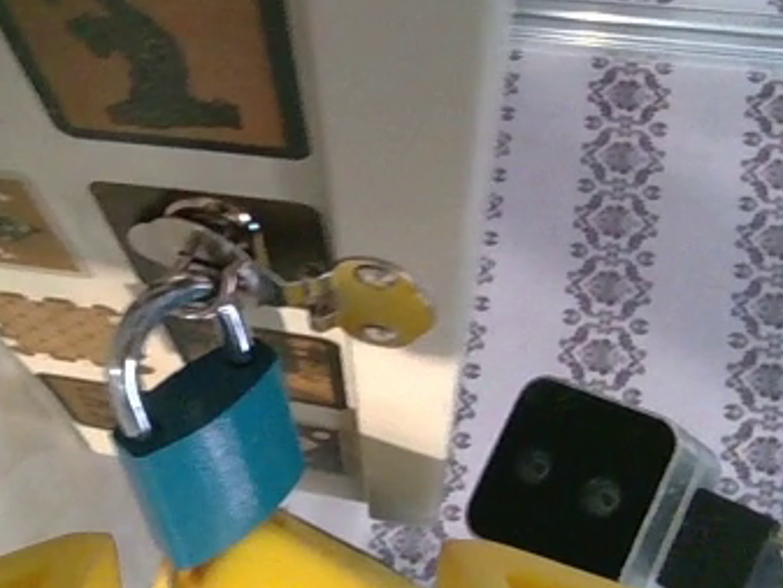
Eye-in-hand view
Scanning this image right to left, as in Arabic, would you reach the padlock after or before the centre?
After
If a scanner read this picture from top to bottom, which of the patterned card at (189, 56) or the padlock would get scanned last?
The padlock
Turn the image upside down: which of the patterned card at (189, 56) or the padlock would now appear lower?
The patterned card
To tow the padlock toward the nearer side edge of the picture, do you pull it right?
No
